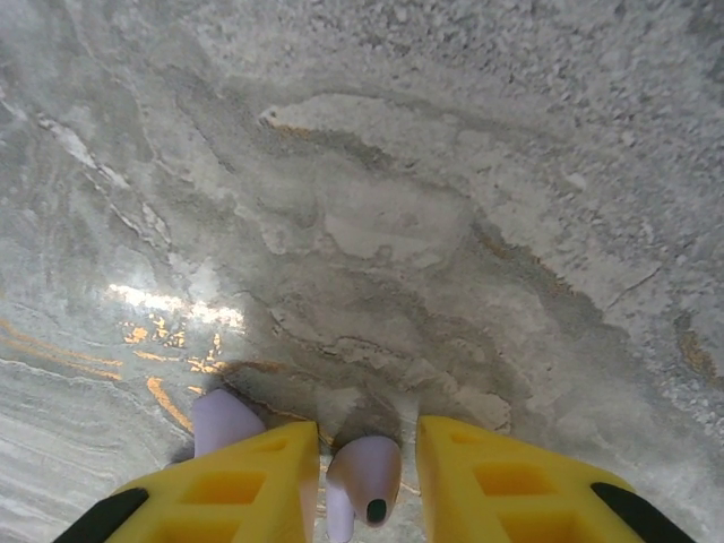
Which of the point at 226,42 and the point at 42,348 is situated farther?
the point at 42,348

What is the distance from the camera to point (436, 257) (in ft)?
0.256

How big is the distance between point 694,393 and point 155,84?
0.112 m

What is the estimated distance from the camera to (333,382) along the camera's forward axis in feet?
0.294

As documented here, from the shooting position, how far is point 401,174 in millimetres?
73

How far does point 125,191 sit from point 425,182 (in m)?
0.053

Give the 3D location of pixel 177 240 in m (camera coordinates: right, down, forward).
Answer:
(-0.034, -0.006, 0.080)

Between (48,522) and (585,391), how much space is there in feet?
0.436

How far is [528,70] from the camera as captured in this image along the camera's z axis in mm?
66

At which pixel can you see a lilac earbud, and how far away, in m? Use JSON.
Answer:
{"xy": [364, 474], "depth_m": 0.084}

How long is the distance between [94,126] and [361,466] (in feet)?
0.255

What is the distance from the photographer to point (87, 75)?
2.79 inches

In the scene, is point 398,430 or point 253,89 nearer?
point 253,89

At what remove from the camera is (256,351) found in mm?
88

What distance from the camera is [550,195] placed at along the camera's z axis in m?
0.073

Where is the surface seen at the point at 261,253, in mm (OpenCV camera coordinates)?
(-18, -3, 80)

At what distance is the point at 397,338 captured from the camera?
0.085 meters
